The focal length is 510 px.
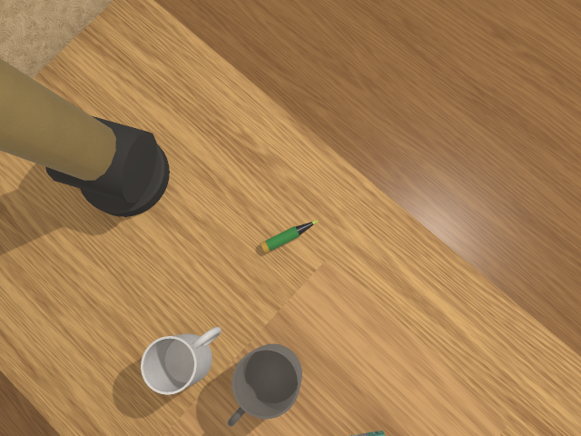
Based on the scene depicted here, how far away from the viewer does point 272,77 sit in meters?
1.688

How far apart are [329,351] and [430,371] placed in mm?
147

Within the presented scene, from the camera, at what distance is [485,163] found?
1.596m

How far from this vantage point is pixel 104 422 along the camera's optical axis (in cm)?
74.2

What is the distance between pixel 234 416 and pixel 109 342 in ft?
0.791

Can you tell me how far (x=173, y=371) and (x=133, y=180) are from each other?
28.6cm

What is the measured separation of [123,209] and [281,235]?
244 millimetres

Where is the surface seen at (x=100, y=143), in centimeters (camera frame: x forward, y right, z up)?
(62.3, -23.3, 9.1)

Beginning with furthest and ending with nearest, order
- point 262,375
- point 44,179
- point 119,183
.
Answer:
1. point 44,179
2. point 262,375
3. point 119,183

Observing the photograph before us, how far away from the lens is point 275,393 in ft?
2.408

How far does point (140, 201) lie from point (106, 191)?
83mm

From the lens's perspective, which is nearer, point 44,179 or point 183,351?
point 183,351

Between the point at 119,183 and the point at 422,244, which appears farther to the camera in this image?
the point at 422,244

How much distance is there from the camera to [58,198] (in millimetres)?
812

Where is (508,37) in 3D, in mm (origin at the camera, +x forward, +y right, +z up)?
(1673, 720, 594)

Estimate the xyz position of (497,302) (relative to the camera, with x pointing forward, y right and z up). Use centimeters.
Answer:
(74.7, 30.5, -12.5)

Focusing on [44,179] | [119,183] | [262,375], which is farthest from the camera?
[44,179]

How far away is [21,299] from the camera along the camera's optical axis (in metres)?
0.784

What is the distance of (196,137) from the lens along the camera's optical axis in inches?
32.31

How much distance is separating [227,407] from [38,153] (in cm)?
43.4

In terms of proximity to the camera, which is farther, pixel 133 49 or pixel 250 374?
pixel 133 49

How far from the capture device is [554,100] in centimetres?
162.4

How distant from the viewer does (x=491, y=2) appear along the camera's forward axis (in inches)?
66.97
